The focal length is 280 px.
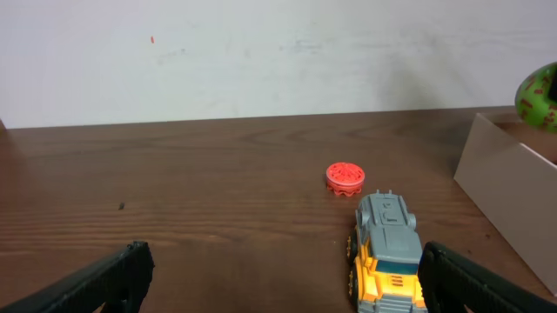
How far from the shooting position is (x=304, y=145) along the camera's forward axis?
505 millimetres

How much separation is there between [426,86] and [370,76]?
0.127 meters

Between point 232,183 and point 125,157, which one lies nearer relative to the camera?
point 232,183

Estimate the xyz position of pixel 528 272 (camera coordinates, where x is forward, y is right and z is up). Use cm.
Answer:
(27.6, 24.4, -11.4)

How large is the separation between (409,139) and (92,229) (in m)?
0.510

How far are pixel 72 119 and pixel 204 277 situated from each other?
529 millimetres

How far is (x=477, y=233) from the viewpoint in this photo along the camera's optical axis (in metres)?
0.320

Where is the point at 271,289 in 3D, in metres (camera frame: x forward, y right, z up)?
(0.269, -0.010, -0.127)

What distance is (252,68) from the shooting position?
1.846 ft

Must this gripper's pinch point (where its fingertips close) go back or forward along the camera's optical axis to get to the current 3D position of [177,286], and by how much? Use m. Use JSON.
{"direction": "forward", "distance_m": 0.179}

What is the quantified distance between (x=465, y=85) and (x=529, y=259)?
1.431ft

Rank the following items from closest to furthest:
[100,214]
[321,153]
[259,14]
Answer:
1. [100,214]
2. [321,153]
3. [259,14]

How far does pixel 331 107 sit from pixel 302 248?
0.376 meters

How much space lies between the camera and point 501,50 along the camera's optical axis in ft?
1.857

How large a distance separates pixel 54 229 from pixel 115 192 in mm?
83

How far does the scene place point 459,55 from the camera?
1.861ft

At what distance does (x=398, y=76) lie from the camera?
0.584m

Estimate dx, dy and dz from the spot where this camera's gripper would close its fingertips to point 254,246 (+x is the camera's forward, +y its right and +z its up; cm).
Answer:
(21.9, -2.9, -6.6)

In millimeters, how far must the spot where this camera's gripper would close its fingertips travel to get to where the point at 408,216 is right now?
194

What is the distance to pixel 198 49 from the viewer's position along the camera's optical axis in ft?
1.771

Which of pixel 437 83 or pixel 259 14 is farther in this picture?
pixel 437 83

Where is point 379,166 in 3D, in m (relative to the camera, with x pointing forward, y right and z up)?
(0.442, 0.155, -0.015)

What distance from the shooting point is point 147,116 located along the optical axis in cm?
60.5

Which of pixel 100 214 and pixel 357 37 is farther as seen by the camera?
pixel 357 37

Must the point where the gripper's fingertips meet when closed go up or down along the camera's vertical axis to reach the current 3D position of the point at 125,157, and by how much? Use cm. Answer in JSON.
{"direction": "up", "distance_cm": 3.2}

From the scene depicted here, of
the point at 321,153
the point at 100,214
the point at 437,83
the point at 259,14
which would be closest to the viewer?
the point at 100,214

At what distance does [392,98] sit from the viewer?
0.610 m
